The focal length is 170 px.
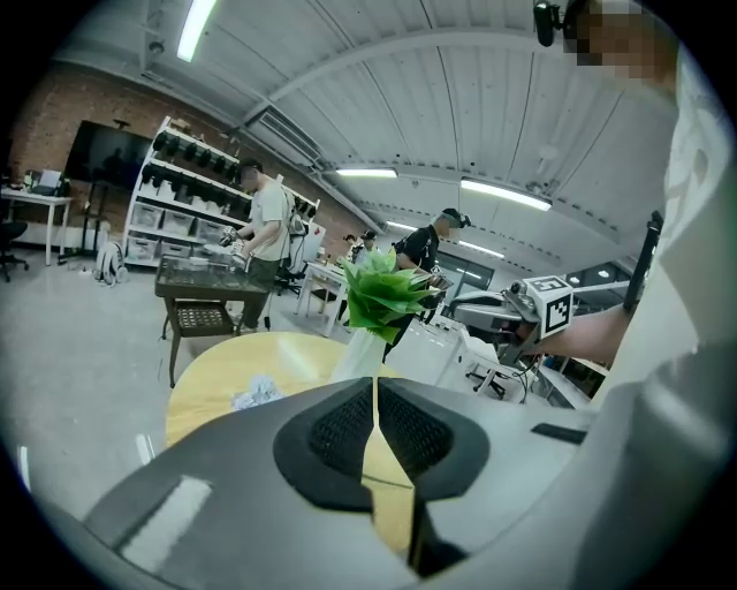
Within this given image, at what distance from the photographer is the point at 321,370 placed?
45.8cm

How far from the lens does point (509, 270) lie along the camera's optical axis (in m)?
4.43

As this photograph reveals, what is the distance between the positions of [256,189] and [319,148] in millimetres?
2260

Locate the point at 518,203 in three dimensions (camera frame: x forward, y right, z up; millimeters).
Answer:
(2106, 2353, 1427)

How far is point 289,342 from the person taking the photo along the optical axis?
20.29 inches

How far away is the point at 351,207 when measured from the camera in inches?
181.59

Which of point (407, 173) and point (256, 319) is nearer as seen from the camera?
point (256, 319)

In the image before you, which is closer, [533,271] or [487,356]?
[487,356]

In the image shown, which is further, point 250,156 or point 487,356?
point 250,156

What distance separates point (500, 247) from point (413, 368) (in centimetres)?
399.6

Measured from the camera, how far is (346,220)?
16.374 ft

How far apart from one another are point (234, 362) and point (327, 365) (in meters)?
0.25

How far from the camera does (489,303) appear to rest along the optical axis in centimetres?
27.4

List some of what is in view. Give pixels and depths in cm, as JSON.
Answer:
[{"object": "white vase", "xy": [361, 357], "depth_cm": 25.3}]

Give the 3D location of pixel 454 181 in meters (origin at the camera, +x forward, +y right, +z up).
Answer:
(2.184, 1.229, 1.648)

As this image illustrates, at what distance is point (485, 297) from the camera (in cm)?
27.5

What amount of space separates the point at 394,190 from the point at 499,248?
3164 millimetres

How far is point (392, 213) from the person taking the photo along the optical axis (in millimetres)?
4605
